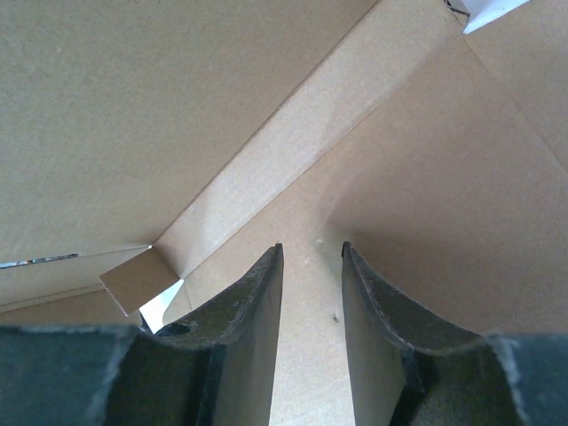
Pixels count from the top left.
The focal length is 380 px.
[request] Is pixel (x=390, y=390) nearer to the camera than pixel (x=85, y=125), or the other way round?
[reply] pixel (x=390, y=390)
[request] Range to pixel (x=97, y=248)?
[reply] 205 millimetres
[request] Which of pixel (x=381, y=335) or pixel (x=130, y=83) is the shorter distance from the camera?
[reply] pixel (x=381, y=335)
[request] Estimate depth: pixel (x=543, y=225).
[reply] 105 millimetres
